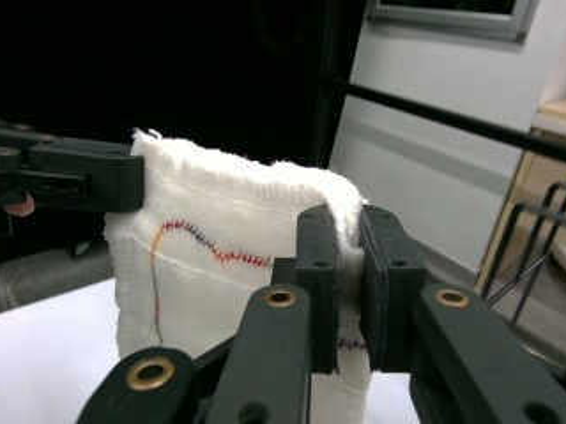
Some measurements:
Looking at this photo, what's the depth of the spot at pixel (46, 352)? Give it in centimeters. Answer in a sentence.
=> The distance from the camera to the spot at pixel (46, 352) is 41 centimeters.
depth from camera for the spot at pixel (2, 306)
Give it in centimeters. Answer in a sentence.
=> The spot at pixel (2, 306) appears at a camera distance of 121 centimeters.
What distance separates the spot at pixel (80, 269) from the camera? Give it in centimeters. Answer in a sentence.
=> The camera's distance to the spot at pixel (80, 269) comes out to 140 centimeters.
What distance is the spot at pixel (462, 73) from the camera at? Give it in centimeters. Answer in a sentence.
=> The z-distance from the camera to the spot at pixel (462, 73) is 130 centimeters.
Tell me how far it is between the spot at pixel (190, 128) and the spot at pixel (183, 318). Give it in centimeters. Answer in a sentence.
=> The direct distance between the spot at pixel (190, 128) and the spot at pixel (183, 318) works out to 137 centimeters.
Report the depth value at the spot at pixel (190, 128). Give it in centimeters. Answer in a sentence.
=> In camera coordinates, the spot at pixel (190, 128) has a depth of 144 centimeters.
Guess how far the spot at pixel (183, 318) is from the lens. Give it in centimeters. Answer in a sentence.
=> The depth at the spot at pixel (183, 318) is 15 centimeters.
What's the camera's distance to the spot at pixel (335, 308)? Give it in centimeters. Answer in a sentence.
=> The spot at pixel (335, 308) has a depth from the camera of 8 centimeters.
